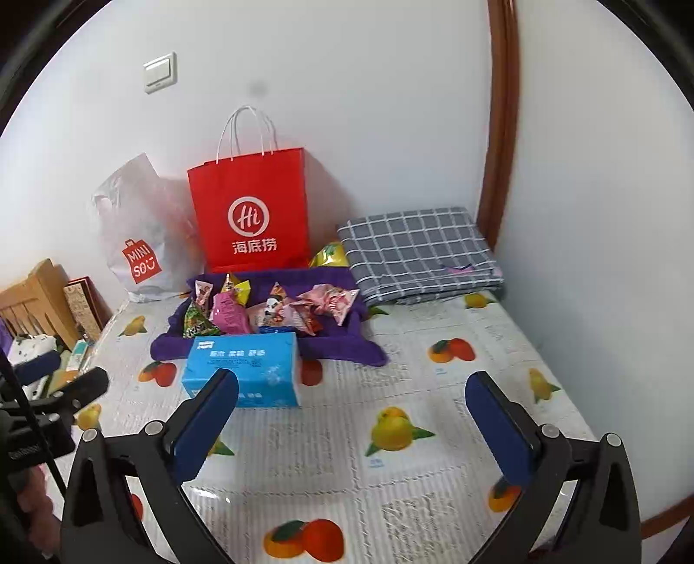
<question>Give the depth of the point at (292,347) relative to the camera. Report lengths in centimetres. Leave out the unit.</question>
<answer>33.5</answer>
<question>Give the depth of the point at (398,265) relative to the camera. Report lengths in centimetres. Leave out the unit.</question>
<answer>54.3</answer>
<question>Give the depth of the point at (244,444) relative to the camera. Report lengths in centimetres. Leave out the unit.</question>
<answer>27.1</answer>
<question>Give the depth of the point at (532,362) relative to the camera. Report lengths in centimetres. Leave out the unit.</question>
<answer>36.0</answer>
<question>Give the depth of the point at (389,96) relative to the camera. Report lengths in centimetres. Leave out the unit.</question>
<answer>46.0</answer>
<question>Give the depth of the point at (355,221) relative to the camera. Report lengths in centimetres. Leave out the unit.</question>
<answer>59.6</answer>
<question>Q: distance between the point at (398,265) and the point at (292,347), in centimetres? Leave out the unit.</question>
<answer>29.8</answer>
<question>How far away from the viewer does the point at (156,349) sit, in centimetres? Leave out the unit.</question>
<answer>35.9</answer>
